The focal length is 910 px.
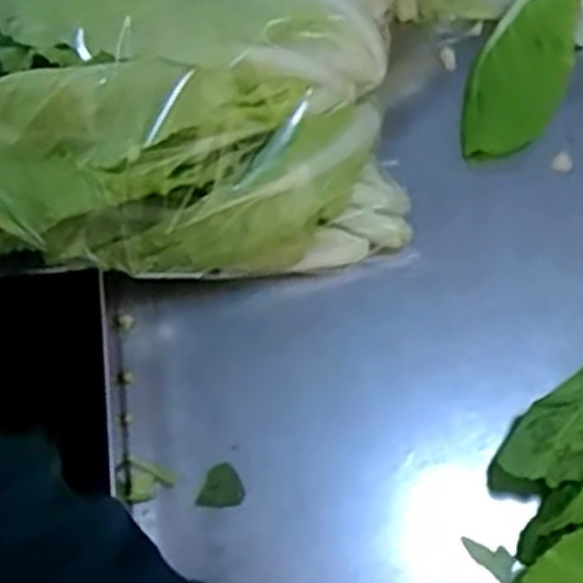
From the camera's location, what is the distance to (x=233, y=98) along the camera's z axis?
566mm

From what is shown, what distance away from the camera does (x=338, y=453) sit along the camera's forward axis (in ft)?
1.898

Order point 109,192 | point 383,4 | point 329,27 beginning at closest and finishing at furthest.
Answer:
point 109,192 → point 329,27 → point 383,4

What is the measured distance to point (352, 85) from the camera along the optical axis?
627 mm

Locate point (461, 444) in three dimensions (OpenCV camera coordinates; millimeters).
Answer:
(110, 99, 579)

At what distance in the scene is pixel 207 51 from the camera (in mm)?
554

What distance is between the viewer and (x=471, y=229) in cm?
65.2

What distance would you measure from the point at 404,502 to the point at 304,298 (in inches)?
6.19

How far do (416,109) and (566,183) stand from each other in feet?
0.424

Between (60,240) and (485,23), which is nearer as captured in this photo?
(60,240)

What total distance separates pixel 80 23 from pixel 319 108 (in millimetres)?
163

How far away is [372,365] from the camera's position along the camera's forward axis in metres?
0.607

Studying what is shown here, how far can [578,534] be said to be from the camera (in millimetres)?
526

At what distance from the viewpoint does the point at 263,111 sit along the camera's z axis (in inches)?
22.93

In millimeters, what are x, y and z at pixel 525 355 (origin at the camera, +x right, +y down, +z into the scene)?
(158, 43, 608)

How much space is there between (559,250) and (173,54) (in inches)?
11.83

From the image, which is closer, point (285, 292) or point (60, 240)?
point (60, 240)

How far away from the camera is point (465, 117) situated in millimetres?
680

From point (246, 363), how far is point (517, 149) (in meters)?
0.262

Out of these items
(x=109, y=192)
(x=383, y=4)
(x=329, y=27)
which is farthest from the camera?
(x=383, y=4)

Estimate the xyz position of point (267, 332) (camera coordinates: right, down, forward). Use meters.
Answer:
(-0.016, 0.028, 0.619)

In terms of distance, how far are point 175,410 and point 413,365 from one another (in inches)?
6.35

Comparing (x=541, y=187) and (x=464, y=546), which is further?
(x=541, y=187)
